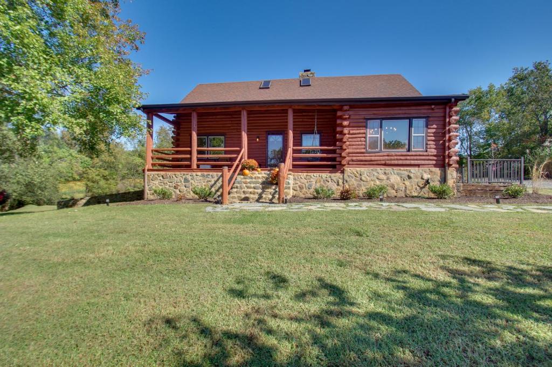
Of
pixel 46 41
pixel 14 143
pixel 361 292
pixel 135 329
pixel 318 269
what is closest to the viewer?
pixel 135 329

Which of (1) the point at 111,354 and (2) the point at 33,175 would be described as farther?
(2) the point at 33,175

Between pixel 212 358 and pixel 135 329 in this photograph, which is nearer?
pixel 212 358

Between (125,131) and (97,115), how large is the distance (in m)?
1.02

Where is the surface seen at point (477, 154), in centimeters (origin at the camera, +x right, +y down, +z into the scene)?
(2114, -299, 2500)

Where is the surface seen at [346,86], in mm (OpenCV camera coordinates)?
(3841, -5258, 12938)

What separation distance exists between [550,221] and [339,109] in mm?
7659

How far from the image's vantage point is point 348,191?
29.8ft

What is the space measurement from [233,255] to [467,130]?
31.1m

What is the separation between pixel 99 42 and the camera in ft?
29.6

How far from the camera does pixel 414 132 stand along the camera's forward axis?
402 inches

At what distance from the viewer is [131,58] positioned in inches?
556

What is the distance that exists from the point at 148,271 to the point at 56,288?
0.89m

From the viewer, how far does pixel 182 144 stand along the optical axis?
13508mm

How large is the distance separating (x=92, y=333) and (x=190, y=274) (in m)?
1.05

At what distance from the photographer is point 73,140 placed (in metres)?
11.4

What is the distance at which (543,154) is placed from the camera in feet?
50.7

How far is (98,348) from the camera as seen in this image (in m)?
1.72

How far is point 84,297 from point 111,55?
10421mm

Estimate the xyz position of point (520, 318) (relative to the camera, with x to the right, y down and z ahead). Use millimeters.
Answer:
(1978, 1090, 1932)

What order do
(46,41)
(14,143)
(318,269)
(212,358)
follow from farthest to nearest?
(14,143), (46,41), (318,269), (212,358)

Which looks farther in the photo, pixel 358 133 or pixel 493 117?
pixel 493 117

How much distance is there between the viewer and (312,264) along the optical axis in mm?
3033
